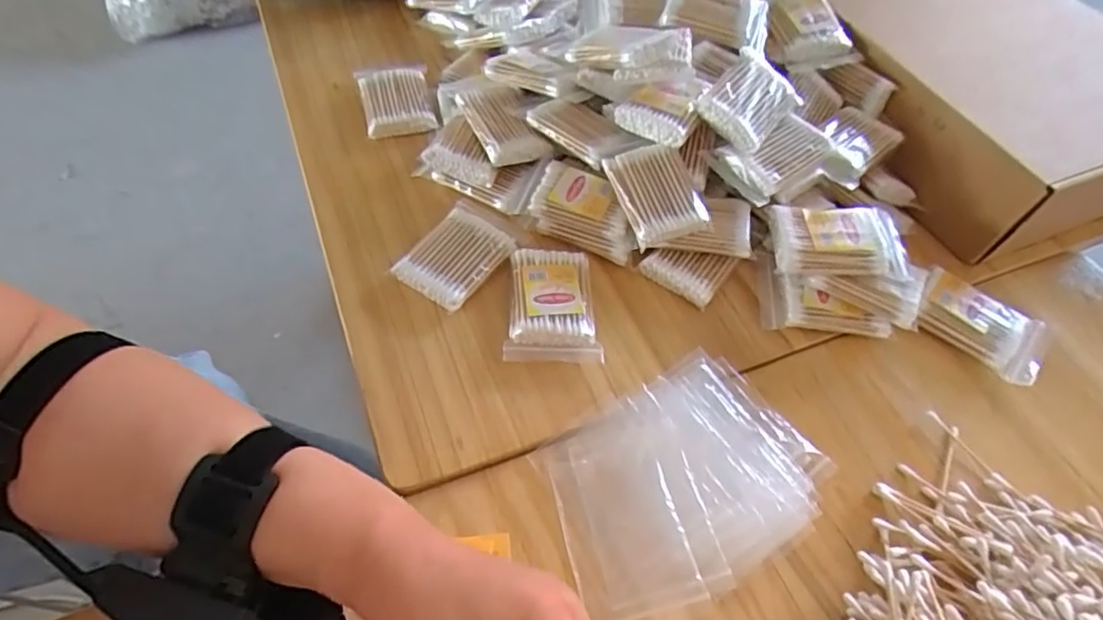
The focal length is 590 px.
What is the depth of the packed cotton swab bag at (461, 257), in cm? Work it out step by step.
Opposite edges: (493, 214), (419, 293)
Real span ≈ 8.0 cm
Apparent span = √((493 - 419)² + (293 - 214)²) = 108 px
Distance from the camera = focal length · real span / apparent span = 590 · 8.0 / 108 = 43.7 cm
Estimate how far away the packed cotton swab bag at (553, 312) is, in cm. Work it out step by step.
Opposite edges: (553, 250), (553, 361)
Real span ≈ 7.8 cm
Apparent span = 361 - 250 = 111 px
Distance from the camera = focal length · real span / apparent span = 590 · 7.8 / 111 = 41.5 cm
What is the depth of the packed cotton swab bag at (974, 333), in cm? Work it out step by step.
Opposite edges: (922, 296), (1042, 361)
Real span ≈ 10.1 cm
Apparent span = √((1042 - 922)² + (361 - 296)²) = 136 px
Distance from the camera = focal length · real span / apparent span = 590 · 10.1 / 136 = 43.8 cm
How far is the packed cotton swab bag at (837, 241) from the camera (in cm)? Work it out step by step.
Opposite edges: (771, 239), (903, 244)
Real span ≈ 9.5 cm
Apparent span = √((903 - 771)² + (244 - 239)²) = 132 px
Distance from the camera = focal length · real span / apparent span = 590 · 9.5 / 132 = 42.5 cm
